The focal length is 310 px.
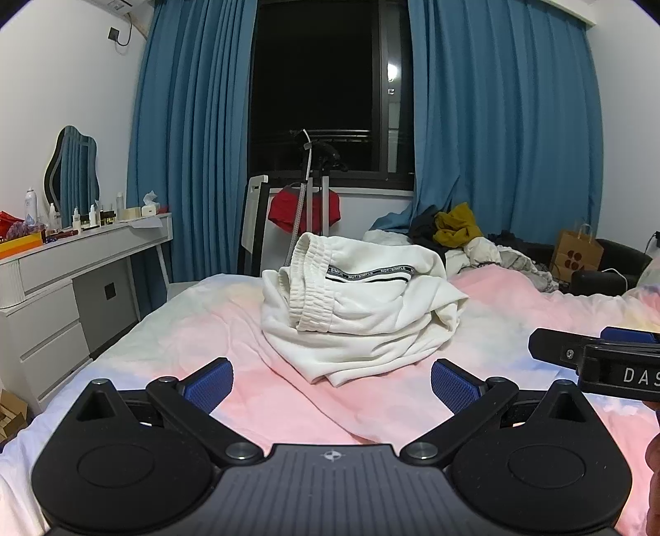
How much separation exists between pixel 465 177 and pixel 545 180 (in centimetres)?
54.7

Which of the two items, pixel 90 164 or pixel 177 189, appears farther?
pixel 177 189

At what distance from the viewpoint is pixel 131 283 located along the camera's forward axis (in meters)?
1.818

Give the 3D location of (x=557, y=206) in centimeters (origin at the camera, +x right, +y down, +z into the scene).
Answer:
(141.9, -49.0, 144.1)

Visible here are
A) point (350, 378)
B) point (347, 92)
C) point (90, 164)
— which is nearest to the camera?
point (350, 378)

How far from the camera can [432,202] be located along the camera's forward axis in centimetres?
148.9

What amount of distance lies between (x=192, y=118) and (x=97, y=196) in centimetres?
74.1

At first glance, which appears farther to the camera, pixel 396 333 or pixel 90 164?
pixel 90 164

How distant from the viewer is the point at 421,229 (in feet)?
4.381

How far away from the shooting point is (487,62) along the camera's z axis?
1.256 m

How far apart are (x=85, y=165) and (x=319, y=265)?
1.645m

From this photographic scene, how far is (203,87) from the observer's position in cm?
149.2

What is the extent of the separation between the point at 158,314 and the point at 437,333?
1.796ft

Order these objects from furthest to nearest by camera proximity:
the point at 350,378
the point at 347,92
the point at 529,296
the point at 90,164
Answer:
the point at 347,92 → the point at 90,164 → the point at 529,296 → the point at 350,378

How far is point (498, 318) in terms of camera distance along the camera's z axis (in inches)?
22.41

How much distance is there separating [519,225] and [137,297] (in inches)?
98.34

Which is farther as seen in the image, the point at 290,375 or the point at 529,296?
the point at 529,296

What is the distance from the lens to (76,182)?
1179mm

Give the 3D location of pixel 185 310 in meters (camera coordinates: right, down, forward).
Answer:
(-0.296, 0.050, 0.597)

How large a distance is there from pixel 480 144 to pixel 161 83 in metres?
2.008

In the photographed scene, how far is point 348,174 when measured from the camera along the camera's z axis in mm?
1739

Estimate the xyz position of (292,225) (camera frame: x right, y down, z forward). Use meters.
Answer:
(-0.178, -0.325, 1.615)

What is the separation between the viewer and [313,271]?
1.552ft
